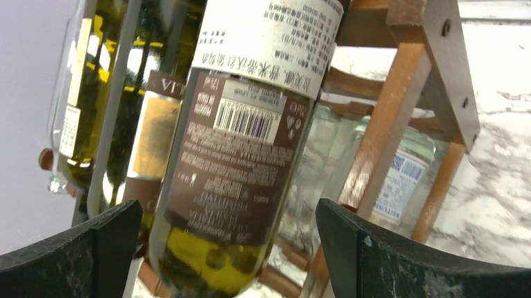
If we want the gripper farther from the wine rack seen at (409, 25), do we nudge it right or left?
left
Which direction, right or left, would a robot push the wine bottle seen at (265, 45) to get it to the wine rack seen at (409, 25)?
right
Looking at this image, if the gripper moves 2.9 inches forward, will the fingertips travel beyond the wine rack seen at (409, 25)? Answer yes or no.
Yes.
